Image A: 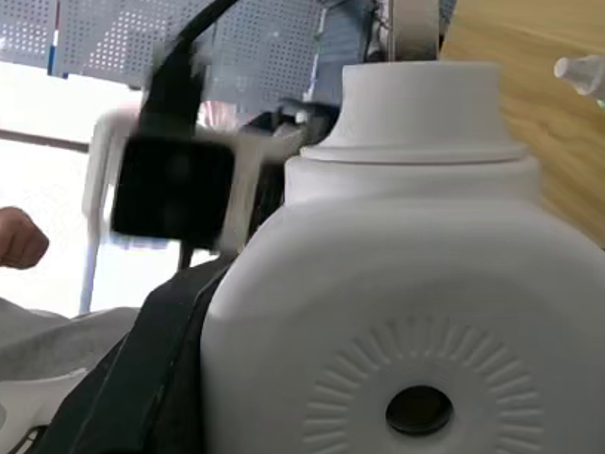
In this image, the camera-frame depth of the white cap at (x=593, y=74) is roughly 345 millimeters.
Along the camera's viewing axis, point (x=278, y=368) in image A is 71 millimeters out.
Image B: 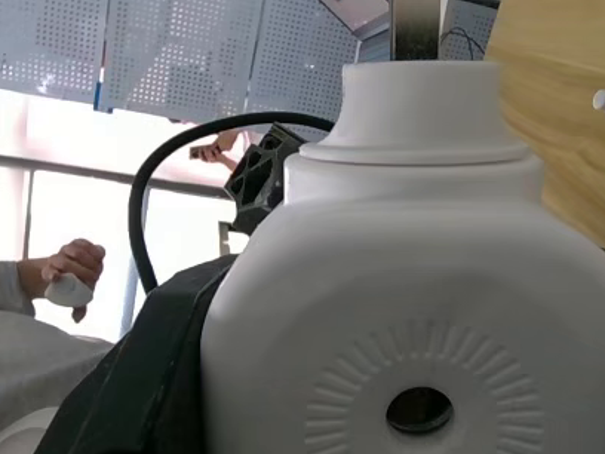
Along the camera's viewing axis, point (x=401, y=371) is 71 millimeters out.
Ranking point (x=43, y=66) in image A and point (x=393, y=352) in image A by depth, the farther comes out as point (x=43, y=66) in image A.
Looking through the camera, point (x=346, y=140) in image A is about 78 millimeters away.
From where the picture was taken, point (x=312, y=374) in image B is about 70 millimeters away.
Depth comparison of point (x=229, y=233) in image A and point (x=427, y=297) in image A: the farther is point (x=229, y=233) in image A.
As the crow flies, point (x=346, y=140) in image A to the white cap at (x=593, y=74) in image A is 332 millimeters.
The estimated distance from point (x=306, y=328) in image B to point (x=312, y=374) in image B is 6 millimeters.
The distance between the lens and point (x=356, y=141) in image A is 77 millimeters.
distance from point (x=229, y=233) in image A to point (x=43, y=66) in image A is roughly 1487 millimeters
